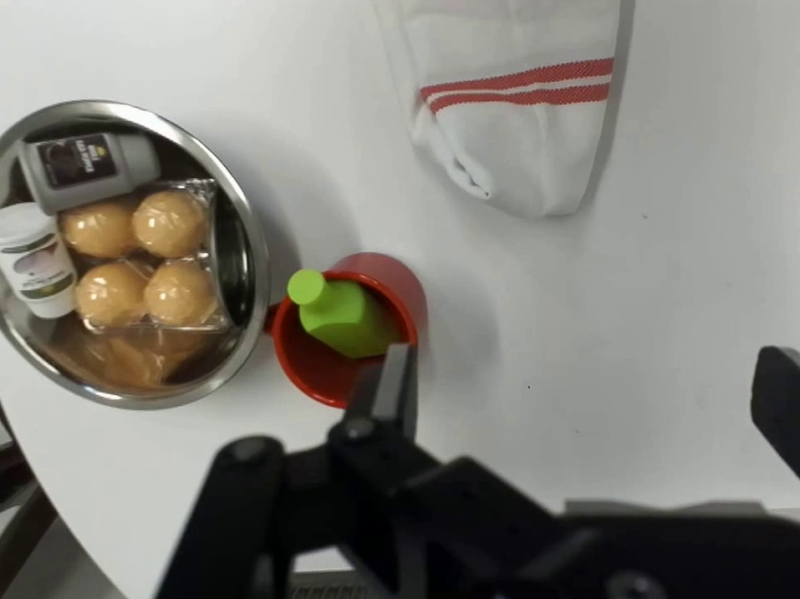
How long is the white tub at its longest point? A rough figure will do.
8 centimetres.

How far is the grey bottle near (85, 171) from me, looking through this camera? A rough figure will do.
40 centimetres.

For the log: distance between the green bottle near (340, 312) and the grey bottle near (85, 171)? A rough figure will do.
20 centimetres.

